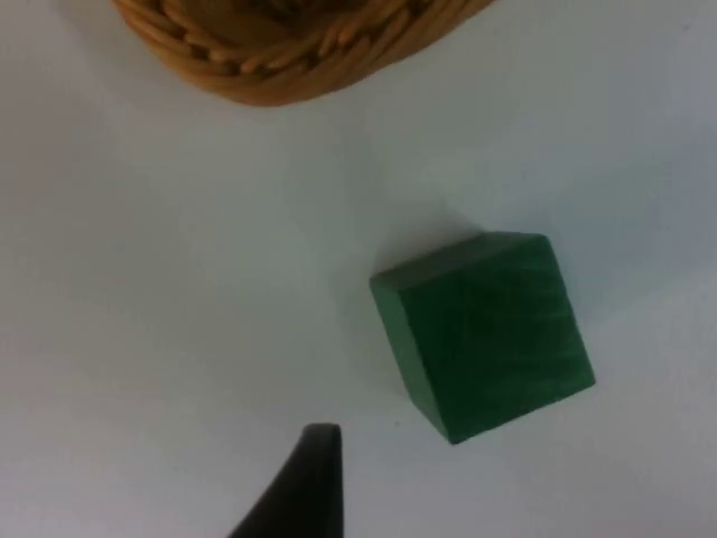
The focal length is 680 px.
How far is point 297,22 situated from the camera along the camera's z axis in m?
0.217

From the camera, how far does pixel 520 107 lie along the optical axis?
9.68 inches

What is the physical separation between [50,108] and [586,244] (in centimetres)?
18.9

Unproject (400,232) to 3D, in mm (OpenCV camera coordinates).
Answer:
(13, -17, 242)

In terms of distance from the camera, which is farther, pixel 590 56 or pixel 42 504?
pixel 590 56

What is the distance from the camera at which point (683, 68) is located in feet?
0.836

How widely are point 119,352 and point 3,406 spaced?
3.9 centimetres

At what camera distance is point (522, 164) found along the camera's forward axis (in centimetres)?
24.7

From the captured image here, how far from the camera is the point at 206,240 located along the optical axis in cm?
23.1

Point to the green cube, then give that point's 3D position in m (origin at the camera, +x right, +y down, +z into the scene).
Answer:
[484,332], at (0.035, 0.015, 0.196)

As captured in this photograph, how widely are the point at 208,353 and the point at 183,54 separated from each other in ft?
0.343

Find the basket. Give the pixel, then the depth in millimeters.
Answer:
(281, 50), 168 millimeters

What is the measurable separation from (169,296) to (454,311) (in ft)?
0.318

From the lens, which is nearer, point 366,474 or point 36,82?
point 36,82

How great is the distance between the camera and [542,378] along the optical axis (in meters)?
0.199

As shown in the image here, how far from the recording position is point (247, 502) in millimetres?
239

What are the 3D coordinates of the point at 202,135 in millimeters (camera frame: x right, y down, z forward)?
(-53, -48, 229)

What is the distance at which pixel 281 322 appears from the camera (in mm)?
237
